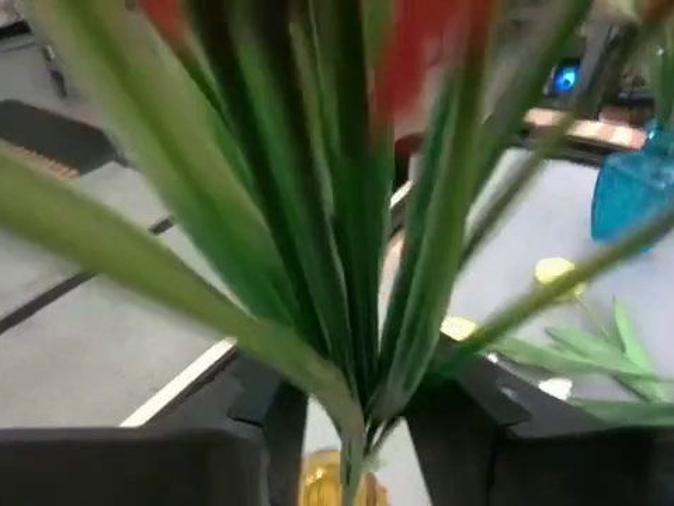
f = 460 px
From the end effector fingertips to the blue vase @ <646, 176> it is 44.4 cm.
